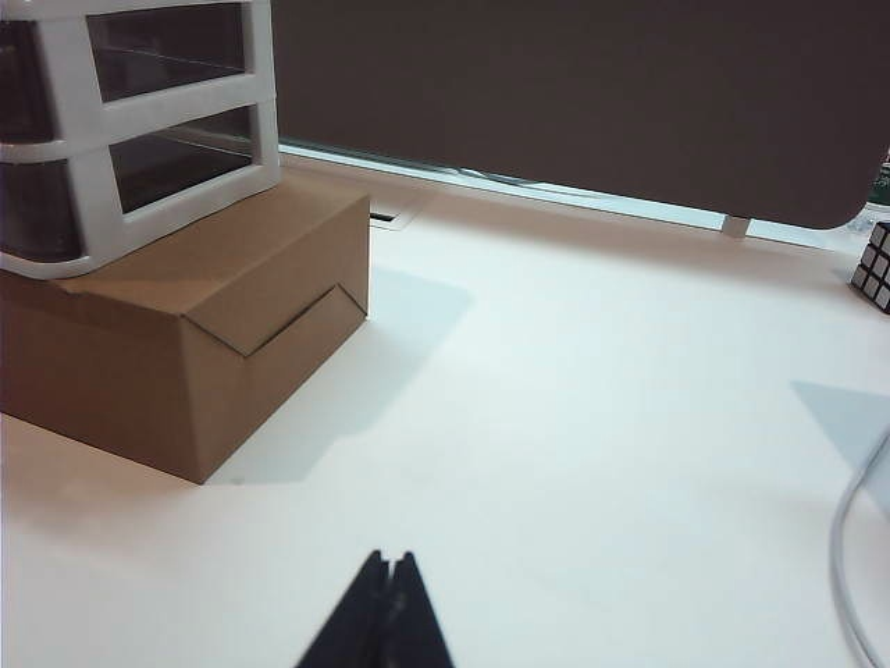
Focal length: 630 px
Robot, how far are your fingertips from the box @ [156, 358] (cm)?
about 20.7cm
